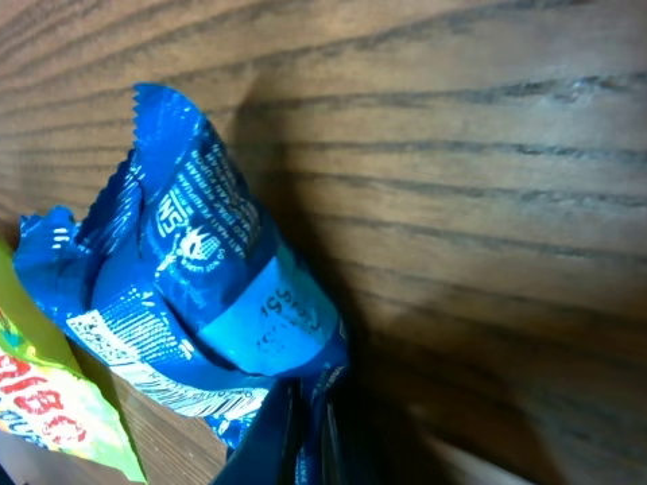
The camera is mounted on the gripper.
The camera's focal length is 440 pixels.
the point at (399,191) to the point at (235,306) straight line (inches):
1.3
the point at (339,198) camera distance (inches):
3.3
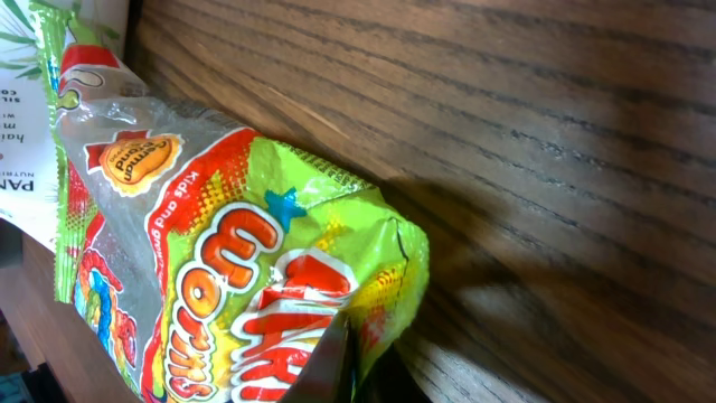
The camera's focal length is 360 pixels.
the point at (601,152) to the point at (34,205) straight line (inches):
9.2
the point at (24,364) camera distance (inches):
16.2
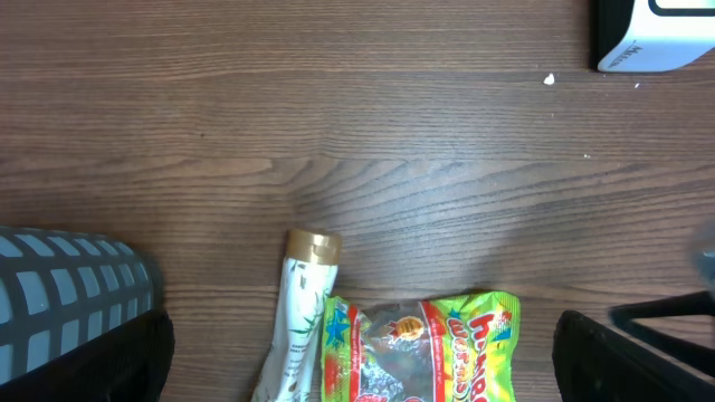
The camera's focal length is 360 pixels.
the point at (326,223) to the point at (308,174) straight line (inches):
2.0
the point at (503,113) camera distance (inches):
14.2
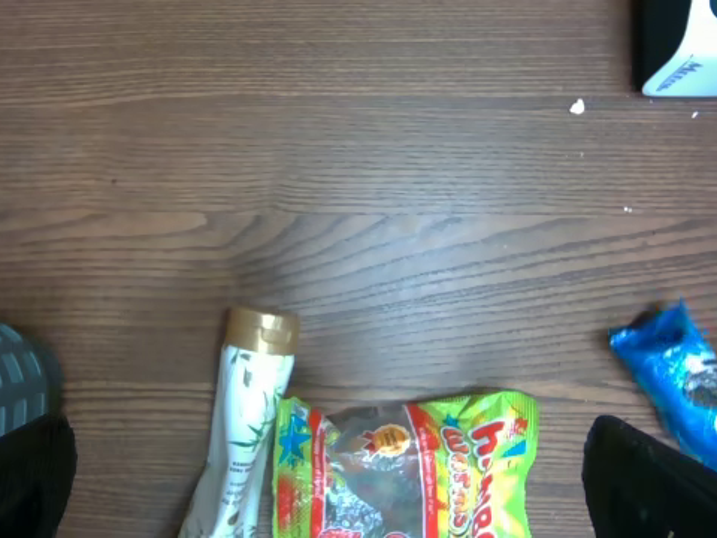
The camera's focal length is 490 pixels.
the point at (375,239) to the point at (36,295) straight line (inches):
9.8
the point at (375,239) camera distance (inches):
14.1
